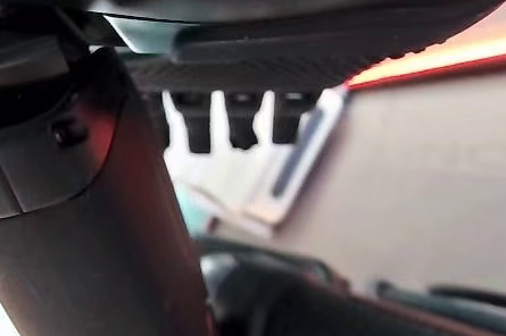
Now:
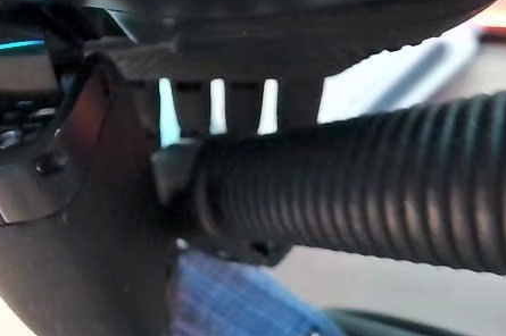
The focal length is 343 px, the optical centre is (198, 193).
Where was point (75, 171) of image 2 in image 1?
on the gripper
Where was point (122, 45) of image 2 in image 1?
on the gripper
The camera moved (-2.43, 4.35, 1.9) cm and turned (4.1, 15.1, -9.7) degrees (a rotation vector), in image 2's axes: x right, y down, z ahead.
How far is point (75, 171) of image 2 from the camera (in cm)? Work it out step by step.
Same point in image 1: it moves with the camera, so can't triangulate
Depth by eye ≈ 5.9 cm
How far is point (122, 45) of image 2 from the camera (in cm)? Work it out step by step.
Same point in image 1: it moves with the camera, so can't triangulate
Depth by eye ≈ 6.5 cm
